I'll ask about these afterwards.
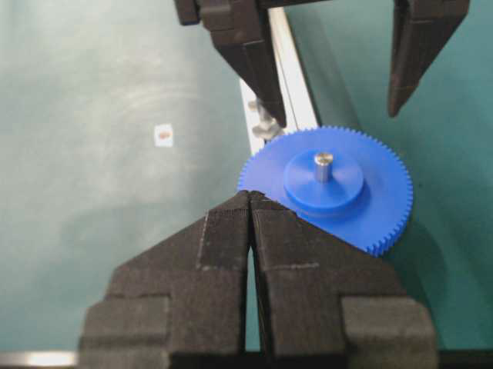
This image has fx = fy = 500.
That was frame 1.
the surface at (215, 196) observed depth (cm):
43.1
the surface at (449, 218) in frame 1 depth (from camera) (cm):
39.5
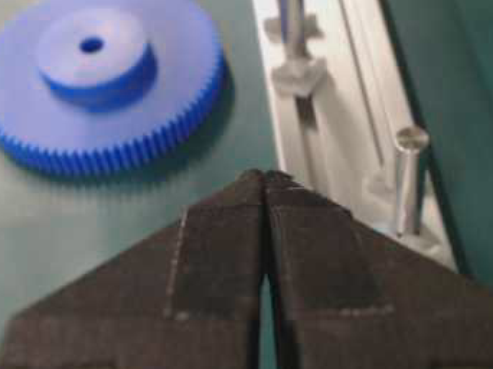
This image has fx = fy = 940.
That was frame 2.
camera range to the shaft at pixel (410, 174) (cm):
33.6
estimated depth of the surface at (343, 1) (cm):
47.7
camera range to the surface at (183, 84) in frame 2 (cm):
45.4
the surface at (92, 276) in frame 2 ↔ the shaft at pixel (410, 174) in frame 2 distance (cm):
24.4
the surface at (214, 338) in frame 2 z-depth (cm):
9.3
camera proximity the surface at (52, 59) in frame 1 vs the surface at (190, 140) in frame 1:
surface at (190, 140) in frame 1
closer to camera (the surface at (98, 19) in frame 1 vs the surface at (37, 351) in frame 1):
surface at (37, 351) in frame 1
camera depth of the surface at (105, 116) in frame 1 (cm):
51.8
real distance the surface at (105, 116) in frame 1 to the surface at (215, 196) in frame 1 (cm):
16.8
